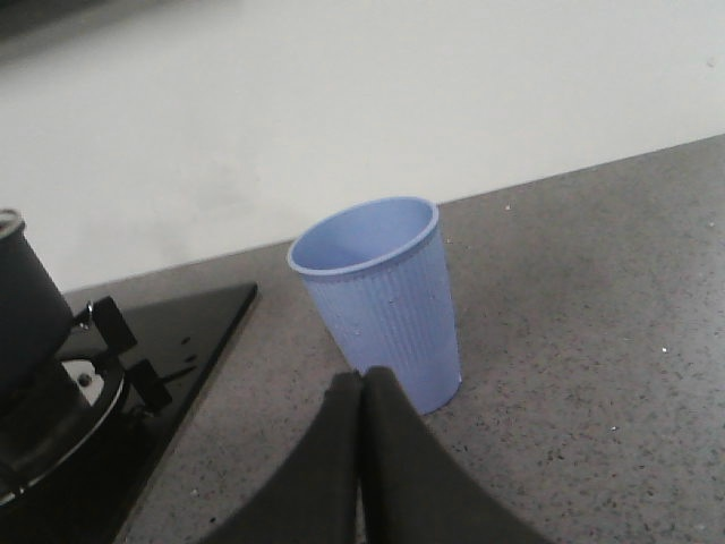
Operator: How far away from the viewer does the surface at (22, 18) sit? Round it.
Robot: The depth is 54 cm.
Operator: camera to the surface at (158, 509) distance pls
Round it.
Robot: It's about 31 cm away.
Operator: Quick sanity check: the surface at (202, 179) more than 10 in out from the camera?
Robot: Yes
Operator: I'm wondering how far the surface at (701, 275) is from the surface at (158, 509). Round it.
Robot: Looks like 35 cm.
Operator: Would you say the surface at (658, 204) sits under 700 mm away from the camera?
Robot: Yes
